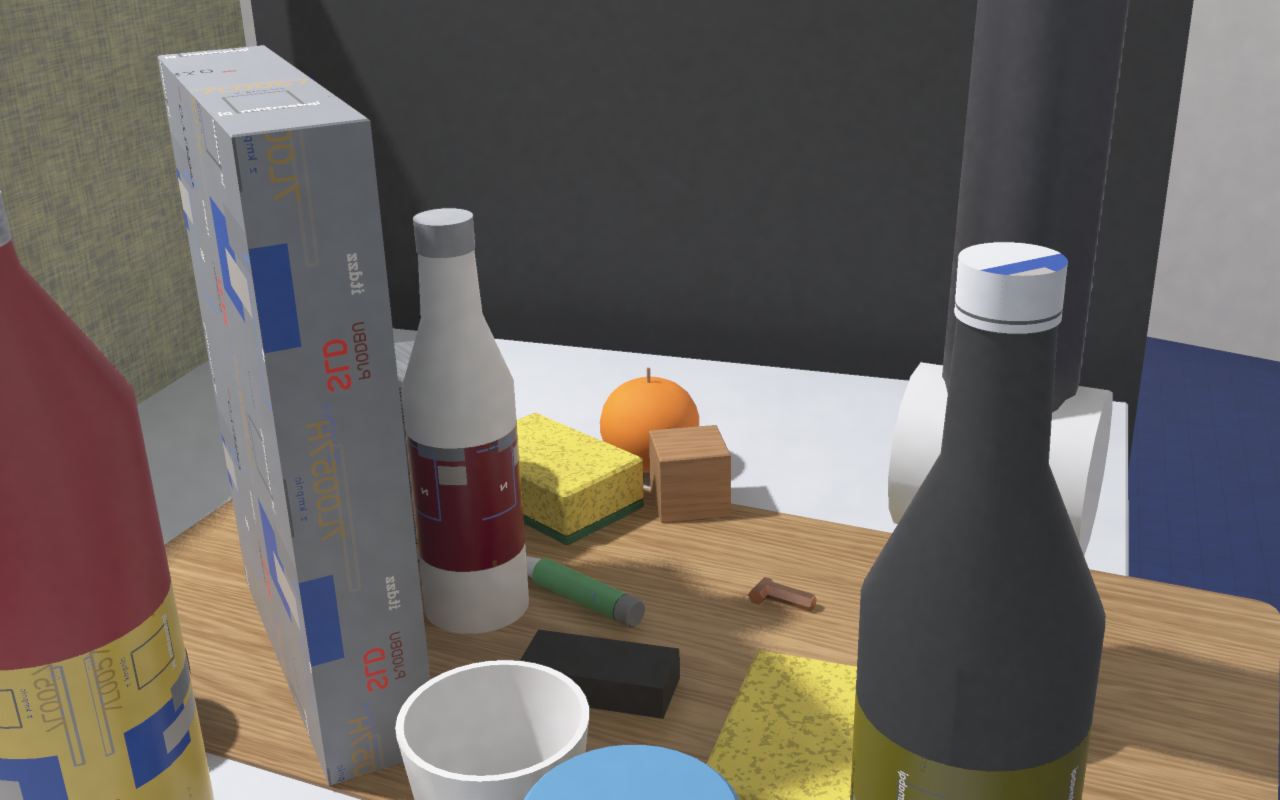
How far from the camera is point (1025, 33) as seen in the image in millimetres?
544

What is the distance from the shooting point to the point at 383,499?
59.3 cm

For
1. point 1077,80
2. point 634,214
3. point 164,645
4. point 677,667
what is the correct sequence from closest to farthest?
point 164,645 < point 1077,80 < point 677,667 < point 634,214

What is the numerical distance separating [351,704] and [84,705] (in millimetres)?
161

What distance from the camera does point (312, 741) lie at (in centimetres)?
66.0

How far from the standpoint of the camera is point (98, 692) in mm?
483

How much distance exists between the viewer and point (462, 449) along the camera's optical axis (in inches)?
27.68

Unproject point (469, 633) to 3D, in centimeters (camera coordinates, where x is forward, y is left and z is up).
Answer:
(75.0, 9.5, -13.0)

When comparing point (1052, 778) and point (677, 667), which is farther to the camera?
point (677, 667)

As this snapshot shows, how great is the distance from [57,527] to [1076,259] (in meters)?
0.413

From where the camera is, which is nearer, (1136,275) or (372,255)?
(372,255)

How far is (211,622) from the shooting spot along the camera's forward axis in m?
0.767

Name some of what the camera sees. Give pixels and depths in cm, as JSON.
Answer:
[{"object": "block", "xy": [611, 670], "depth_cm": 68.4}, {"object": "marker", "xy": [586, 591], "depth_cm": 76.2}]

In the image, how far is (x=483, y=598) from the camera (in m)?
0.742

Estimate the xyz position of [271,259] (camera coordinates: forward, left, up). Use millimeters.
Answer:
(532, 146, 56)

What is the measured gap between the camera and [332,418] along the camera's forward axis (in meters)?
0.568

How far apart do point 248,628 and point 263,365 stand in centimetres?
26.0

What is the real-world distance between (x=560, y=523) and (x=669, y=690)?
0.175m
